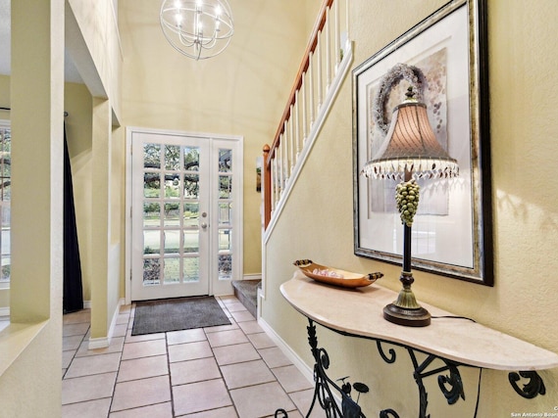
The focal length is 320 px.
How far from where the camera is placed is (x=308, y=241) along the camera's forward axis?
7.64 ft

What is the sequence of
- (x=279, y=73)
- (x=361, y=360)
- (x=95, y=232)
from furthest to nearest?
(x=279, y=73)
(x=95, y=232)
(x=361, y=360)

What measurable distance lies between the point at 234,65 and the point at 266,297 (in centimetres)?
311

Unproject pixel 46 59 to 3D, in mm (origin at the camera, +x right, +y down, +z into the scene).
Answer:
(-936, -604, 1311)

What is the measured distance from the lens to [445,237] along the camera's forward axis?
126 cm

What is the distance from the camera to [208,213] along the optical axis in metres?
4.25

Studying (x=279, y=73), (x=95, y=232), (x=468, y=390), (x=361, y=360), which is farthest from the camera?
(x=279, y=73)

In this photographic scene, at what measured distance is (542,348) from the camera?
36.9 inches

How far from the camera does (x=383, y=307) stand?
4.19 feet

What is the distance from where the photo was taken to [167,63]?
4085 millimetres

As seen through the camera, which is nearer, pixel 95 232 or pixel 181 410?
pixel 181 410

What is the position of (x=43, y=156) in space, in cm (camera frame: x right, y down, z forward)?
(-95, -21, 131)

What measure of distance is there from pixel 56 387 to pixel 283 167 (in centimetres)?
206

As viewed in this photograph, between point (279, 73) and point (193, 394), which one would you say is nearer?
point (193, 394)

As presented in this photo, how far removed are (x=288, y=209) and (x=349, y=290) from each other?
3.87 ft

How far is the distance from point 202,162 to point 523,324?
3.79 m

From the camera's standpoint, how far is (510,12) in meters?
1.05

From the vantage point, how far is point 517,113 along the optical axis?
3.37 feet

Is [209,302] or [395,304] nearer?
[395,304]

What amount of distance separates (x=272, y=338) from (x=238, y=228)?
1809 mm

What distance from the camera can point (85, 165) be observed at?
12.4 ft

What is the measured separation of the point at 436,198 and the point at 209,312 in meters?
2.93

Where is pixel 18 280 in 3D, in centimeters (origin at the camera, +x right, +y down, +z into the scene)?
(-102, 28, 128)
